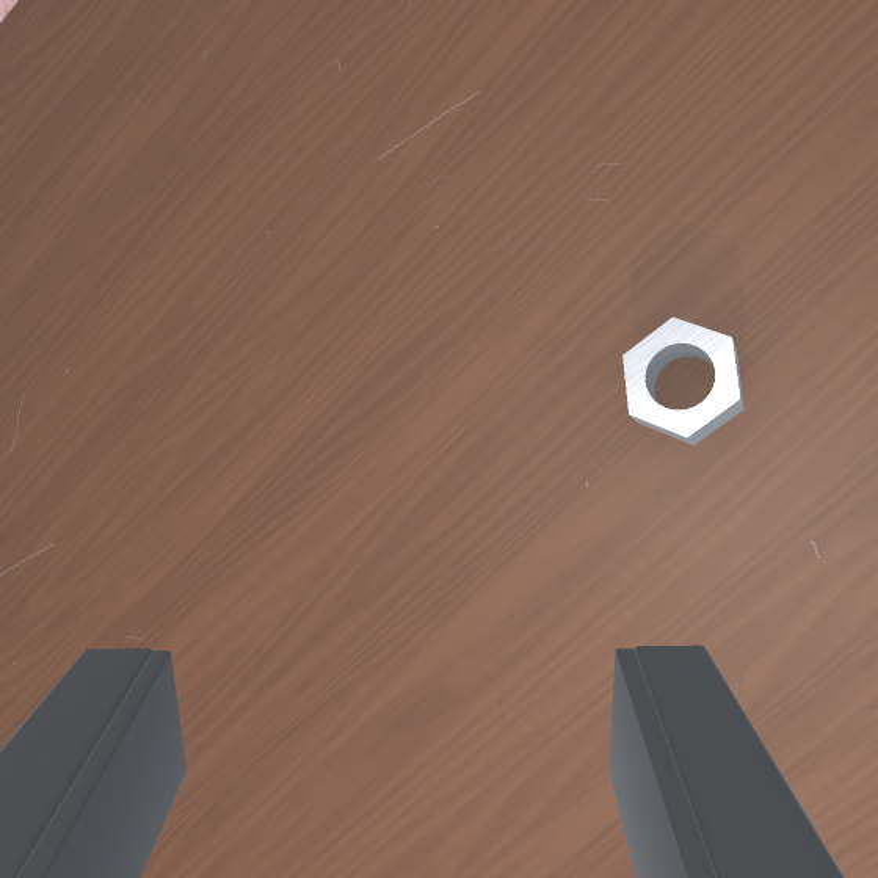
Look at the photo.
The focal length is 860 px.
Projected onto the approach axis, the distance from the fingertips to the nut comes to nine inches.
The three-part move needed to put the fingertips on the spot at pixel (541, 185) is two inches right, two inches up and twelve inches forward.
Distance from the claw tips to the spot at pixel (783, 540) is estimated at ten inches.
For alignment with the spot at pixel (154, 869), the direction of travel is left.
